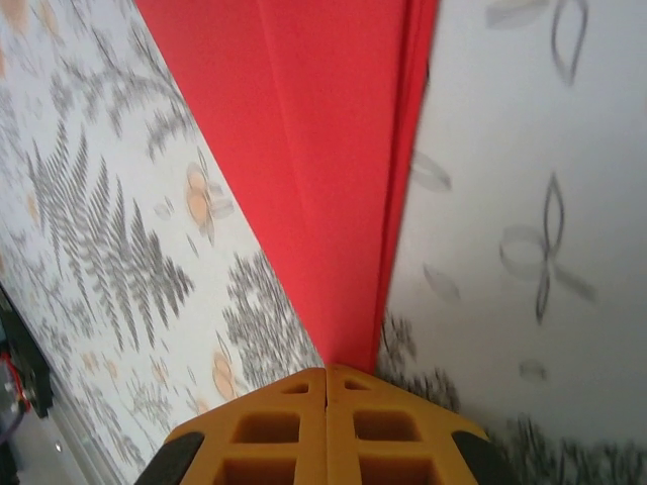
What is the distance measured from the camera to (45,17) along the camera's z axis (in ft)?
0.50

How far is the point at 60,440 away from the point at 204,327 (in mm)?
338

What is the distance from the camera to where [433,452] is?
5.9 centimetres

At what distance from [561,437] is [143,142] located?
131 millimetres

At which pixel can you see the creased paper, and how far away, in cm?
(325,153), 7.8 cm

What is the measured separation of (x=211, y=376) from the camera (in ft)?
0.44

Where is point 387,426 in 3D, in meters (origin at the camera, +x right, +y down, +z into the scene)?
(0.012, 0.034, 0.073)

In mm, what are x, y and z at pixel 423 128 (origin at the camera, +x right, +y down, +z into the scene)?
(16, -18, 65)

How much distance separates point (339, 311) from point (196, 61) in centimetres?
7.0

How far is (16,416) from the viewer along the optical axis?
1.205 feet

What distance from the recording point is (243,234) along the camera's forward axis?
0.342 ft

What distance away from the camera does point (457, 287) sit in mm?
68

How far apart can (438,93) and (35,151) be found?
0.715 ft

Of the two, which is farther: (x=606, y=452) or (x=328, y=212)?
(x=328, y=212)

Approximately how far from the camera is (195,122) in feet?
0.35

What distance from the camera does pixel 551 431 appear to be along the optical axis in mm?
63

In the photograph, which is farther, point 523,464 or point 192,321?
point 192,321

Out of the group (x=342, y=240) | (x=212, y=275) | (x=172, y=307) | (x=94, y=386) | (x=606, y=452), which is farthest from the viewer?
(x=94, y=386)
